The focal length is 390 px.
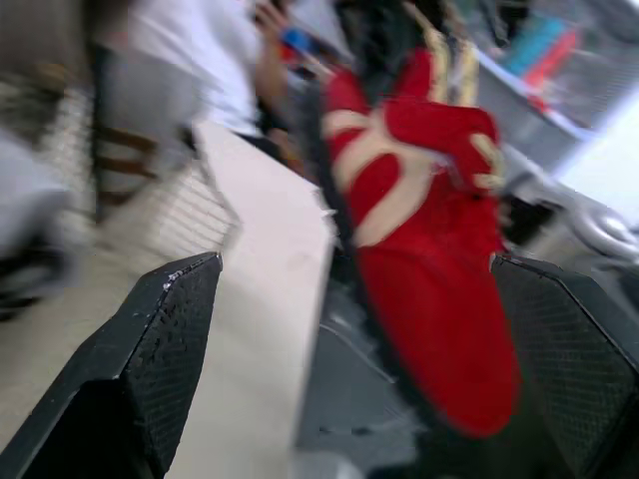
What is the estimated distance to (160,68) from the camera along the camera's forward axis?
24.7cm

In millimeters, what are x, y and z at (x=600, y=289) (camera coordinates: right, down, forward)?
(51, 10, 72)

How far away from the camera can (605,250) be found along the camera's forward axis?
24.6cm

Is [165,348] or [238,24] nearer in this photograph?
[165,348]

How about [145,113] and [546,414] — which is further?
[145,113]

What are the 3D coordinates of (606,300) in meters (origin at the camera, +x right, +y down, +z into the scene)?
(0.050, 0.011, 0.069)

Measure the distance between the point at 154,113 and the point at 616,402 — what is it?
0.857 feet

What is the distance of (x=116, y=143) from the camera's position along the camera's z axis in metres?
0.252

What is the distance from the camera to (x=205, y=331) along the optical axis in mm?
90

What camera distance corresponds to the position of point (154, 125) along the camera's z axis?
24.9 cm

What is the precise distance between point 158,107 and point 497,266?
22.5 centimetres

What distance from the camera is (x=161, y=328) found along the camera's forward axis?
6.7 centimetres

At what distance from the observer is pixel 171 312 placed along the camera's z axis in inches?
2.78

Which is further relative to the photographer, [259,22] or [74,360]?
[259,22]

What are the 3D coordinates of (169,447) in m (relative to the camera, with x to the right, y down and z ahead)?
(-0.027, 0.037, 0.068)

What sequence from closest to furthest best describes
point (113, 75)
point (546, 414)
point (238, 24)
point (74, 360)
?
1. point (74, 360)
2. point (546, 414)
3. point (113, 75)
4. point (238, 24)

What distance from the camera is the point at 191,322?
80 mm

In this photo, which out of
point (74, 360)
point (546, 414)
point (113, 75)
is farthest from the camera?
point (113, 75)

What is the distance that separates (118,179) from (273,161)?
0.576m

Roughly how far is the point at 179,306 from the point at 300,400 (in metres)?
0.349

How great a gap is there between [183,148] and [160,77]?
0.046m

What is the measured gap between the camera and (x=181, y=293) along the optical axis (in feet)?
0.246

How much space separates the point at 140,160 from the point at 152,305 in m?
0.227
